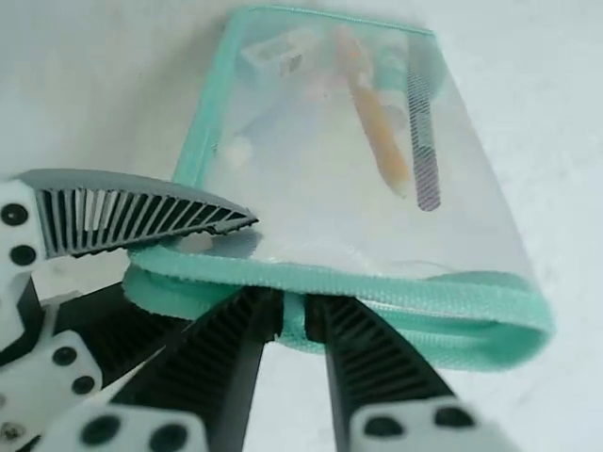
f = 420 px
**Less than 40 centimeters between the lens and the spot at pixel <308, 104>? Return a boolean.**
True

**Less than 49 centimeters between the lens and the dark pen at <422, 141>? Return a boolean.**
True

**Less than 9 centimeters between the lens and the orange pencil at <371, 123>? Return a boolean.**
False

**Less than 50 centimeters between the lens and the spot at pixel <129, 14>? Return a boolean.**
True

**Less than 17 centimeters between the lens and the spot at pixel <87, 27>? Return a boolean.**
False

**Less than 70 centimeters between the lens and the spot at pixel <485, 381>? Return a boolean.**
True

